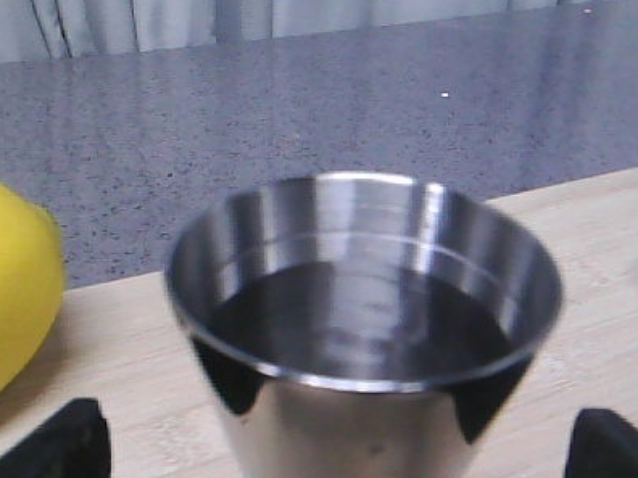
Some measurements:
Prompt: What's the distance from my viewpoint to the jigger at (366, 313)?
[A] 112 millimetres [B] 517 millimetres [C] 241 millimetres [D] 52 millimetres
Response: [A] 112 millimetres

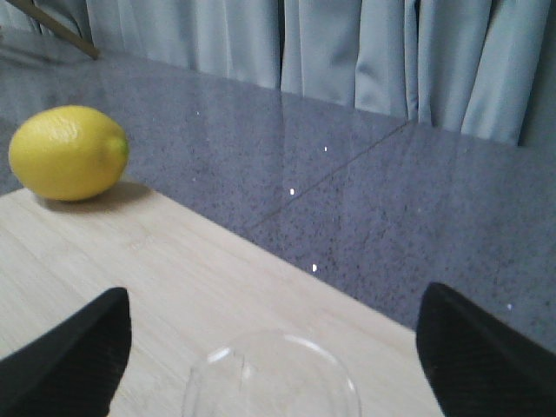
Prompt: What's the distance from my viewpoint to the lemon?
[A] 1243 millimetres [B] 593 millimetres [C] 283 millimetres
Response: [C] 283 millimetres

